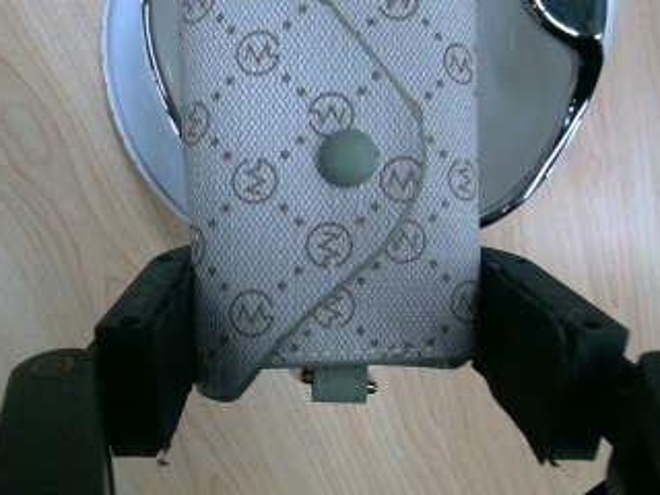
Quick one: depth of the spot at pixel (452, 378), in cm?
Around 27.6 cm
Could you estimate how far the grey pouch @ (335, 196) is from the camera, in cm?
Around 8.2 cm
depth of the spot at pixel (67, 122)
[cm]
Around 17.1 cm
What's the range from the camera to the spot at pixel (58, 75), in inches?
Around 6.6 in
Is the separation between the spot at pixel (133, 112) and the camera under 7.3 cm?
No
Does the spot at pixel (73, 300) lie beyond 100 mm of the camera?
Yes
